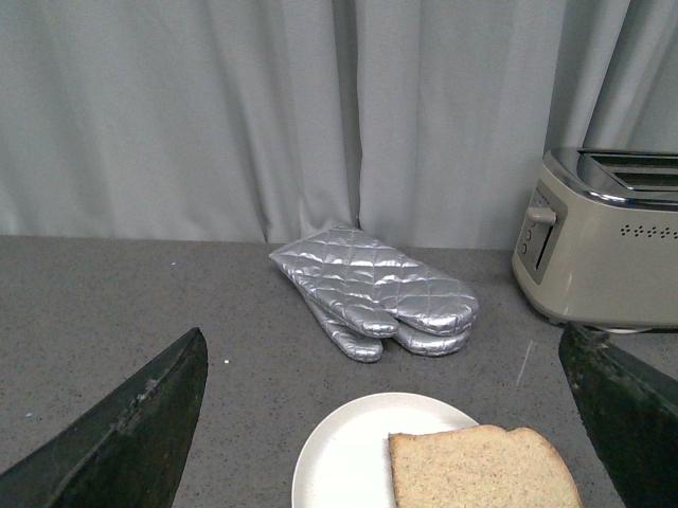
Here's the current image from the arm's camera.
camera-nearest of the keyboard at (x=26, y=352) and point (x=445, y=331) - no keyboard in view
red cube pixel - red cube not found
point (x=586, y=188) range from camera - 449 mm
